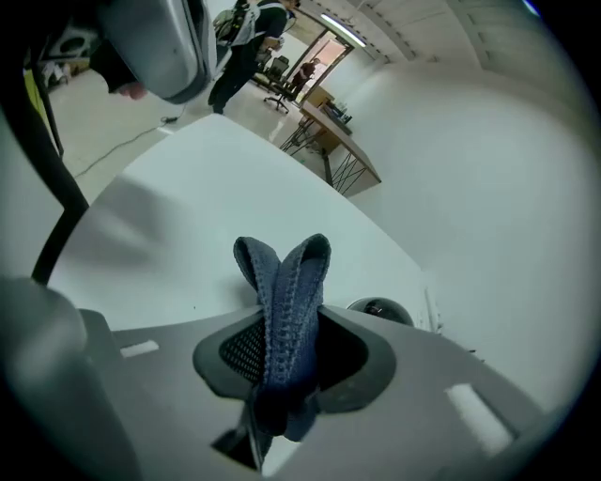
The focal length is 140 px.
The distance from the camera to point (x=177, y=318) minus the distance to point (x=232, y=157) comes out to -0.112 m.
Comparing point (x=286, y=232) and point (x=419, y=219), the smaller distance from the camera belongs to point (x=286, y=232).
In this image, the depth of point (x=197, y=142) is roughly 0.168 m.
